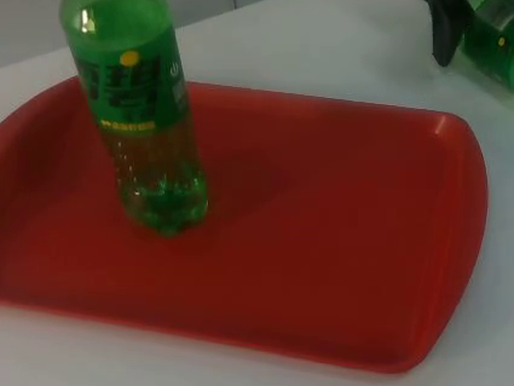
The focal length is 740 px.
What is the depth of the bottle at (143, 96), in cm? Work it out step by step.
True size ≈ 6.0 cm
Endpoints: (93, 113), (185, 83)
Size in the image = √((185 - 93)² + (113 - 83)²) = 97 px
Depth = focal length × true size / size in the image = 740 × 6.0 / 97 = 45.8 cm
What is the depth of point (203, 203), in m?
0.546
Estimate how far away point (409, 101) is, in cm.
64.0
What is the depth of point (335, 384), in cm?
45.9
